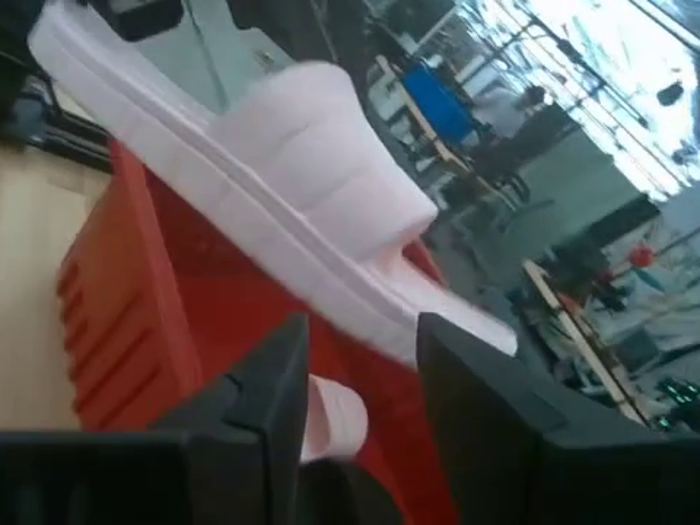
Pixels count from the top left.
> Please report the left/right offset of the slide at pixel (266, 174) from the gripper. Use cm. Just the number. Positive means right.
-2.6
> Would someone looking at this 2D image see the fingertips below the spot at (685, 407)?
no
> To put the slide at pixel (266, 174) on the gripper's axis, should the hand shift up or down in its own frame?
up
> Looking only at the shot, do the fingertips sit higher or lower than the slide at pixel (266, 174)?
lower
